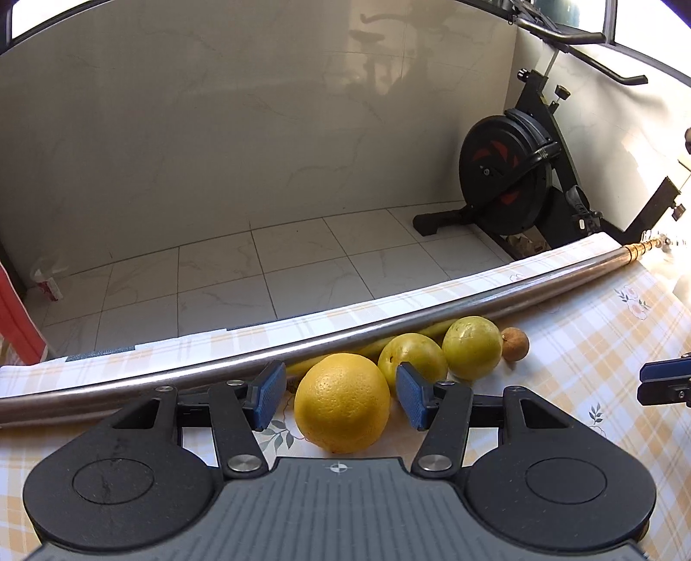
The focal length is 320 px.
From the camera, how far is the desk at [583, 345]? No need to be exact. 24 cm
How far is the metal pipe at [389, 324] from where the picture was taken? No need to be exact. 22 cm
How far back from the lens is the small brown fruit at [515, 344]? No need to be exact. 22 cm
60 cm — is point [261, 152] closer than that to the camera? Nope
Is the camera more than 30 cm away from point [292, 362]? Nope
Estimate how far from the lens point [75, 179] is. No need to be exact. 80 cm
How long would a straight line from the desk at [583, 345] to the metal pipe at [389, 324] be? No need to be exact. 21 cm
